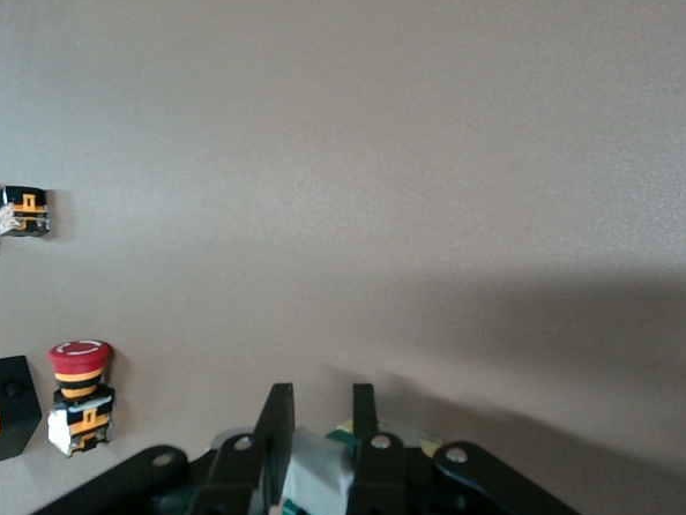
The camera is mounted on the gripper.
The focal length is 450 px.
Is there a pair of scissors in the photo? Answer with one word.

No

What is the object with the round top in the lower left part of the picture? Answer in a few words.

A red emergency stop push button

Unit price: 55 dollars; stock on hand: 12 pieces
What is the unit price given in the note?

The unit price is 55 dollars.

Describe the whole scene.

A robot gripper with black fingers reaches in from the bottom edge over a plain greyish surface. Along the left side are a red-topped push button, a black block-shaped object and a small black, orange and clear part. The rest of the surface is empty apart from shadows on the right.

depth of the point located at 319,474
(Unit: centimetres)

14.4

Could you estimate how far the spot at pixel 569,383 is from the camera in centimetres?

14.6

